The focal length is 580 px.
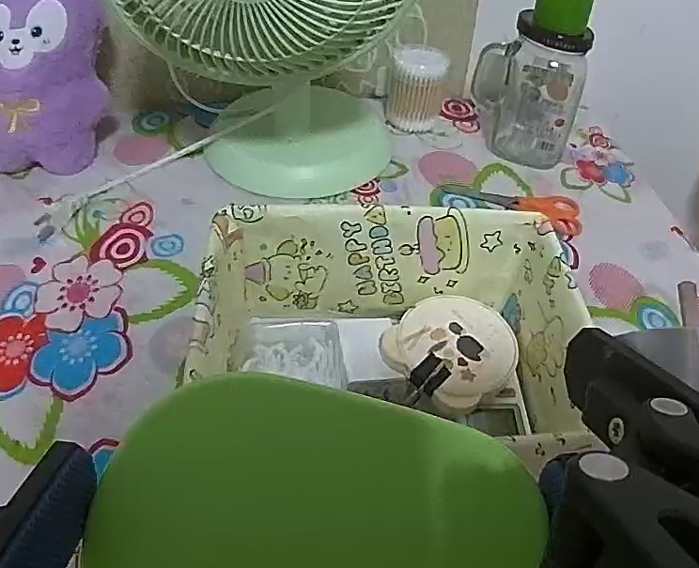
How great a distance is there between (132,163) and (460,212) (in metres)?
0.33

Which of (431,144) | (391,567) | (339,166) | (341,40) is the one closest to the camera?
(391,567)

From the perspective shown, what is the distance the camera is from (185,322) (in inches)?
15.02

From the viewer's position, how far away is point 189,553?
0.316 ft

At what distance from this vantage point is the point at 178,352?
36.5 centimetres

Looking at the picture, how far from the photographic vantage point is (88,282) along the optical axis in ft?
1.31

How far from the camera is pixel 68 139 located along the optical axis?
46.9 centimetres

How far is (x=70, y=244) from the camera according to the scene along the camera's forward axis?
16.83 inches

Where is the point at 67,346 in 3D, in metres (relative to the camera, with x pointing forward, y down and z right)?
(0.359, 0.043, -0.192)

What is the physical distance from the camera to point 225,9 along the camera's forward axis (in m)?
0.32

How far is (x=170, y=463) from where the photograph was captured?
10.4cm

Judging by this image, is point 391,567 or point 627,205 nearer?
point 391,567

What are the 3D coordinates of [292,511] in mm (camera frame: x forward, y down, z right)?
(101, 42, -10)

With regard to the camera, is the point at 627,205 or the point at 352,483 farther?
the point at 627,205

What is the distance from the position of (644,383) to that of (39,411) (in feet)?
1.12

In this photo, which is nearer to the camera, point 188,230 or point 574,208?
point 188,230

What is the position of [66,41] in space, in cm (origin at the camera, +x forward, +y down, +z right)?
(42.8, -21.3, -24.3)

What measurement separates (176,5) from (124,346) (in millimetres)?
226

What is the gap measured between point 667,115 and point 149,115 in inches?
26.51

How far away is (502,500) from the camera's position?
10.2 cm

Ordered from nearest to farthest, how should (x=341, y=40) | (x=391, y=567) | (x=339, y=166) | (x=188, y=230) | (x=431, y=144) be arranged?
1. (x=391, y=567)
2. (x=341, y=40)
3. (x=188, y=230)
4. (x=339, y=166)
5. (x=431, y=144)

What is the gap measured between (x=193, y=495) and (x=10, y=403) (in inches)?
11.60

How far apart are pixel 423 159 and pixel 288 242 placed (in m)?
0.25
